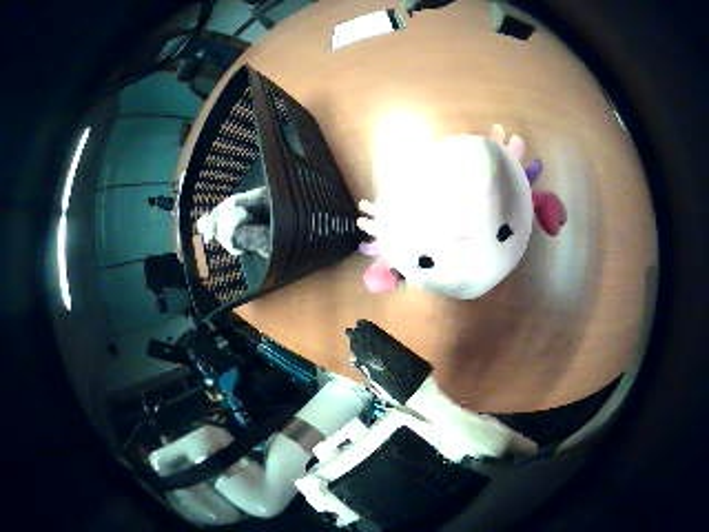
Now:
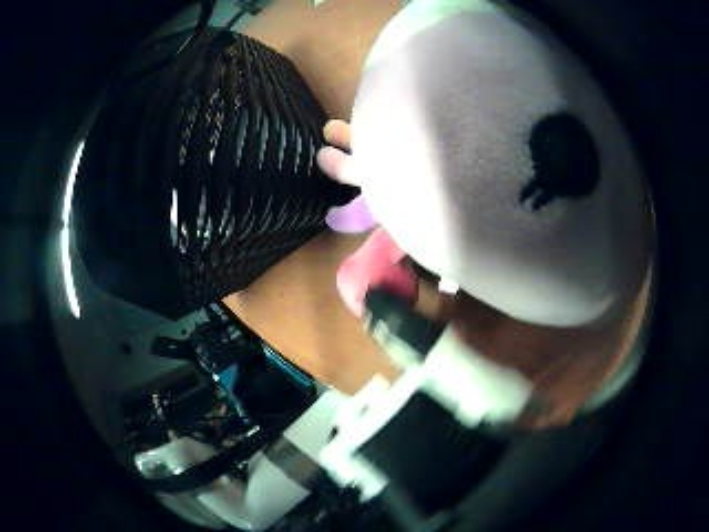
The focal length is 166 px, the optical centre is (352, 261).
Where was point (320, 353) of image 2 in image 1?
[329, 345]
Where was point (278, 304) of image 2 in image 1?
[296, 309]
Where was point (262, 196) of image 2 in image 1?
[327, 253]
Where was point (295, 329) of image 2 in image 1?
[310, 328]
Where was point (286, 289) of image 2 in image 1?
[307, 298]
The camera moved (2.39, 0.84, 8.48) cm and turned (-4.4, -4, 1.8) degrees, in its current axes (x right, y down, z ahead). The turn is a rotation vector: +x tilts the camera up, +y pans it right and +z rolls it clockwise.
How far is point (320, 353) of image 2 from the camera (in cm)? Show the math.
Match in image 1: (329, 345)
Lens distortion: too large to triangulate
Estimated depth ≈ 18.6 cm
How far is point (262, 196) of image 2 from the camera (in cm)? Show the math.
Match in image 1: (327, 253)
Lens distortion: too large to triangulate
Estimated depth ≈ 5.9 cm
